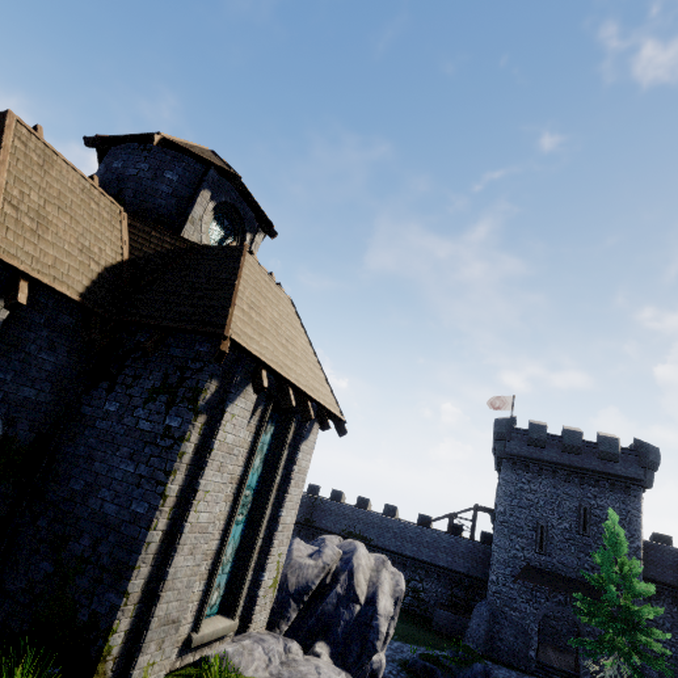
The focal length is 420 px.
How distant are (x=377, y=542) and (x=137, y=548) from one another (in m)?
35.6

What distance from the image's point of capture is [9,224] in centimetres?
723

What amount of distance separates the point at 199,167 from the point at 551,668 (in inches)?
1501

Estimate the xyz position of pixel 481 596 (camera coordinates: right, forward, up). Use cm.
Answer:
(1182, 3515, -2117)

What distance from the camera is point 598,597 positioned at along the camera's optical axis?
29649 mm

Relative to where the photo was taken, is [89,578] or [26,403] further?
[26,403]

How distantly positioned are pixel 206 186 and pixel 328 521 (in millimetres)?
35929

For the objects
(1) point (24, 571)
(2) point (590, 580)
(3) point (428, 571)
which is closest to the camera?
(1) point (24, 571)

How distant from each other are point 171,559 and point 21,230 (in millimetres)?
6343

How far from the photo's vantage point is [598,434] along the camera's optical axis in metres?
33.2

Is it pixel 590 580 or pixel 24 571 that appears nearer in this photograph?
pixel 24 571

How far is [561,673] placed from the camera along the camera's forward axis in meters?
29.3

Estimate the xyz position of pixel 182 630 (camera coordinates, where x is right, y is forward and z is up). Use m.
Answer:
(-3.00, 8.33, -5.60)

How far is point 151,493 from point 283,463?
14.2 feet

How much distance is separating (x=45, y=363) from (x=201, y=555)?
187 inches

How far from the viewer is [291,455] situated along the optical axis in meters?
11.6

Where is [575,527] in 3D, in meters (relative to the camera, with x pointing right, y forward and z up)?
(17.89, 31.95, -14.26)

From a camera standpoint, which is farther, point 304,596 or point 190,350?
point 304,596

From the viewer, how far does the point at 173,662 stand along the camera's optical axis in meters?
8.21

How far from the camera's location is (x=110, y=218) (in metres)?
10.3

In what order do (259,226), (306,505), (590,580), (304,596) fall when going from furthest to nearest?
(306,505)
(590,580)
(259,226)
(304,596)

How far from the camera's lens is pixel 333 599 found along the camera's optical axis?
41.8ft

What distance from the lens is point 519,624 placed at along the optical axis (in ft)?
101
